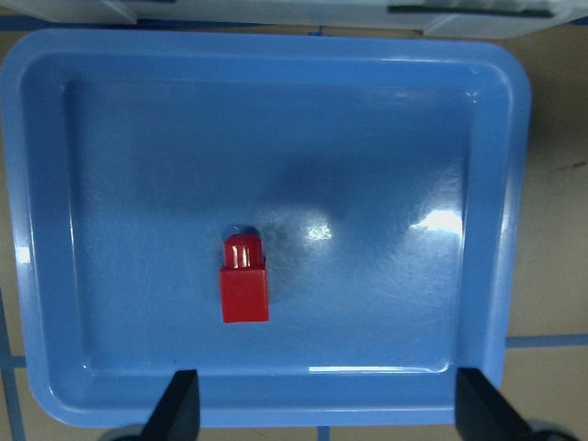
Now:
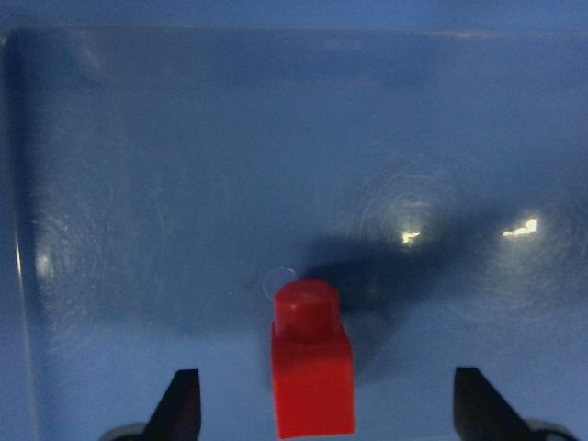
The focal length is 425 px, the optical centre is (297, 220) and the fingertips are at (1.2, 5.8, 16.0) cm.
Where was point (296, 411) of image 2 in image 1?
[234, 305]
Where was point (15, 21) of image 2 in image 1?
[71, 77]
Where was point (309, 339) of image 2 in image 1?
[243, 266]
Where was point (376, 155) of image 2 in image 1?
[288, 157]
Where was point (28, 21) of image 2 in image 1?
[79, 76]
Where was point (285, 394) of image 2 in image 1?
[227, 295]
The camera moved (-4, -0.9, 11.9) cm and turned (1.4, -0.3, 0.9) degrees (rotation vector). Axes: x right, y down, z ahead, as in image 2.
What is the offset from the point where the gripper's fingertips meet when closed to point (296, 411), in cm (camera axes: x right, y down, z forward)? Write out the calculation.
In image 1: (234, 305)
Lens distortion: small
Without the rotation = (234, 305) rotated by (-1.4, 0.3, -0.9) degrees = (237, 317)
Parallax in y = 317 - 411 = -94 px
Pixels from centre = 317 - 220 = 97 px
Depth = (focal length * move down - pixels from centre * move ahead) / parallax = (425 * (-0.9) - 97 * 11.9) / (-94) = (-382.5 - 1154.3) / (-94) = -1536.8 / (-94) = 16.3 cm
Right of the camera = (x - centre x) * depth / focal length = (296 - 297) * 16.3 / 425 = 0.0 cm
Down from the camera = (y - centre y) * depth / focal length = (411 - 220) * 16.3 / 425 = 7.3 cm
From the fingertips = (right, down, depth) - fingertips = (0.0, 7.3, 16.3) - (1.2, 5.8, 16.0) = (-1.2, 1.5, 0.3) cm
Between the fingers? maybe
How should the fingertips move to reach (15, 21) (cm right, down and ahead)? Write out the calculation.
In image 1: (71, 77)
Lens distortion: small
Without the rotation = (71, 77) rotated by (-1.4, 0.3, -0.9) degrees = (73, 92)
Parallax in y = 92 - 21 = 71 px
Pixels from centre = 92 - 220 = -128 px
Depth = (focal length * move down - pixels from centre * move ahead) / parallax = (425 * (-0.9) - (-128) * 11.9) / 71 = (-382.5 - (-1523.2)) / 71 = 1140.7 / 71 = 16.1 cm
Right of the camera = (x - centre x) * depth / focal length = (15 - 297) * 16.1 / 425 = -10.7 cm
Down from the camera = (y - centre y) * depth / focal length = (21 - 220) * 16.1 / 425 = -7.5 cm
From the fingertips = (right, down, depth) - fingertips = (-10.7, -7.5, 16.1) - (1.2, 5.8, 16.0) = (-11.9, -13.3, 0.1) cm
Between the fingers? no
